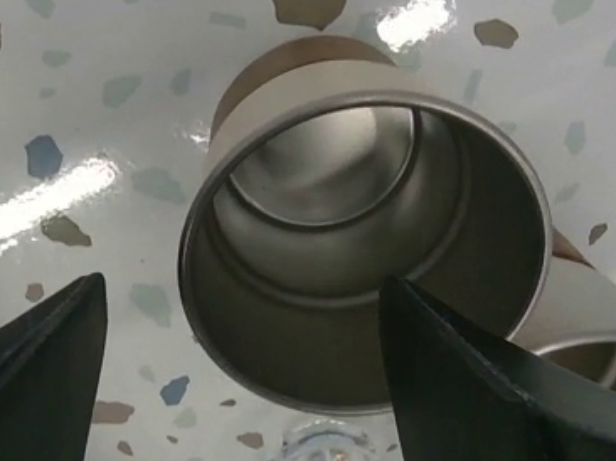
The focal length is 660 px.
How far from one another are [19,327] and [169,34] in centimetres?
11.4

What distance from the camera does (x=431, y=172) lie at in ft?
0.677

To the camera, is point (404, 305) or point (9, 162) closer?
point (404, 305)

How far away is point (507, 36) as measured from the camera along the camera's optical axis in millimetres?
204

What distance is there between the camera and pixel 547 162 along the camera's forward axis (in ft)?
0.740

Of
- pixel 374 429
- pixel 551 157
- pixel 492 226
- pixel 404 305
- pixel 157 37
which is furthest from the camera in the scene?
pixel 374 429

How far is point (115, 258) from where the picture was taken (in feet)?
0.738

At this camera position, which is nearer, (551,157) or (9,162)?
(9,162)

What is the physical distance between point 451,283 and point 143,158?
103 mm

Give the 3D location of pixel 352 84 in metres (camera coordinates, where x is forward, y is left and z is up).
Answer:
(0.128, -0.008, 0.028)

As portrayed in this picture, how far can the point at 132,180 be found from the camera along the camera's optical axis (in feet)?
0.697

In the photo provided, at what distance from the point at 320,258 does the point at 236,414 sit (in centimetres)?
9.0

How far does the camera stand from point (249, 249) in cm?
20.3

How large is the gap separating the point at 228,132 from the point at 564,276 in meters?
0.100

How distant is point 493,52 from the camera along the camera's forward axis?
206 mm

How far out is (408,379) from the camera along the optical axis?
12.6 cm

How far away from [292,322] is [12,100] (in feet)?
0.359

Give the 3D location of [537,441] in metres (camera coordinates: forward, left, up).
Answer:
(0.072, -0.024, -0.022)

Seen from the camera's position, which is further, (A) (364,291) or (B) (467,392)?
(A) (364,291)

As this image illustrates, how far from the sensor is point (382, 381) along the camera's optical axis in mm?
161

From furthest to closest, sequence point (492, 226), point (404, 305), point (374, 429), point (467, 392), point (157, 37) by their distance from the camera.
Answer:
point (374, 429)
point (157, 37)
point (492, 226)
point (404, 305)
point (467, 392)

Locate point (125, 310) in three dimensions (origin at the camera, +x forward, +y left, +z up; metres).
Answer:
(0.235, 0.066, -0.029)

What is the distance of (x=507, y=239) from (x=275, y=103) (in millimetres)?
63
